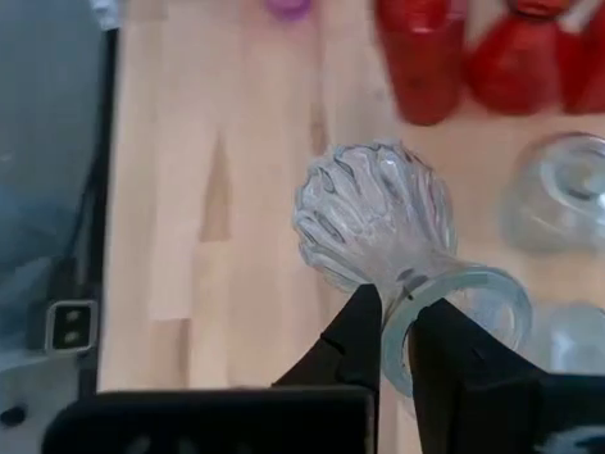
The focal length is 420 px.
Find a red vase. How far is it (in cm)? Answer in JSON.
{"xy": [422, 25], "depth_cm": 20.8}
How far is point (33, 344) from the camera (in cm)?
34.3
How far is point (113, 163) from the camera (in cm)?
42.2
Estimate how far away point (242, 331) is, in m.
0.365
